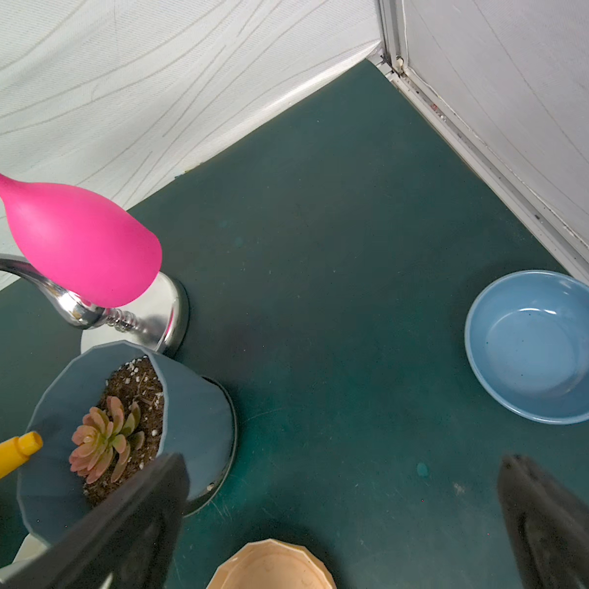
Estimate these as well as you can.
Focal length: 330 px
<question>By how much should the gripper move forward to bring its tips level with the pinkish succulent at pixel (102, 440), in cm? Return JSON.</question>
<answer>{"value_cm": 12.7}</answer>
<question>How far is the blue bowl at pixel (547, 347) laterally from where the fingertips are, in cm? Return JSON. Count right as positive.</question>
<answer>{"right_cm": 19.4}</answer>
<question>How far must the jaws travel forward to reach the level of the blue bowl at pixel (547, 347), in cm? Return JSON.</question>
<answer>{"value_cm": 19.0}</answer>
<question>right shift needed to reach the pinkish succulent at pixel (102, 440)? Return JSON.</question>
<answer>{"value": false}</answer>
